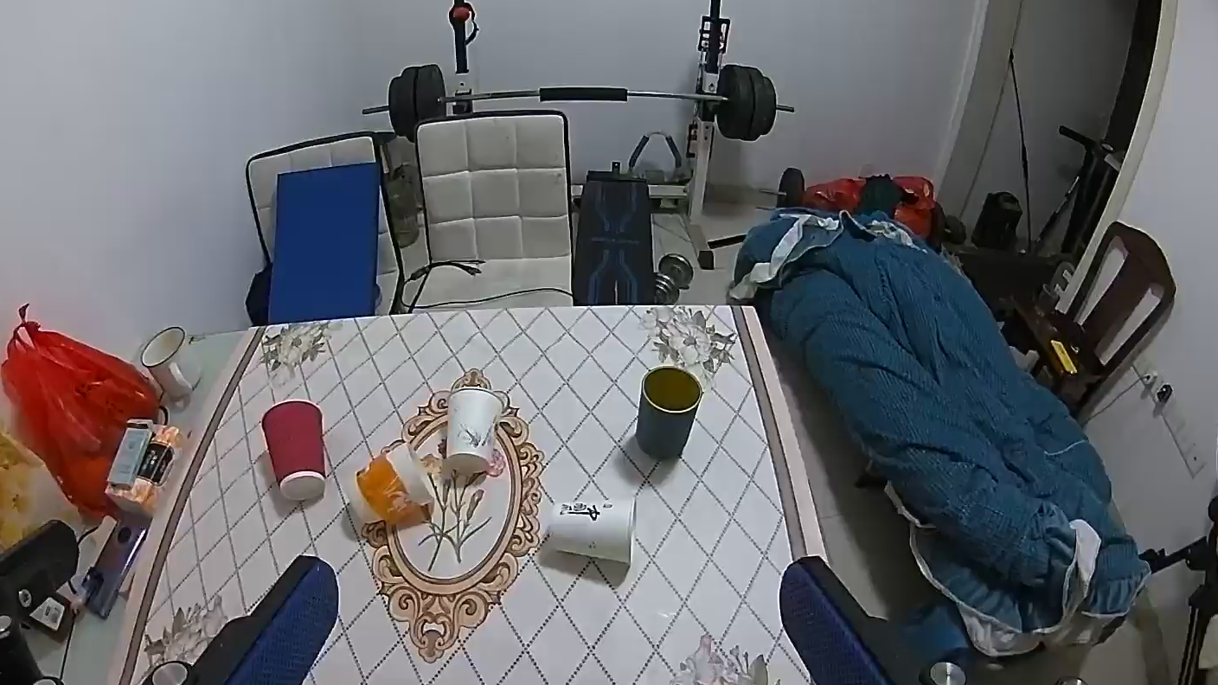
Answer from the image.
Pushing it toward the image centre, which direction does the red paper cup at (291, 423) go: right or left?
right
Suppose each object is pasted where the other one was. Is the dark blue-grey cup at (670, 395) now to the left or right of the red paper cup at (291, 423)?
left
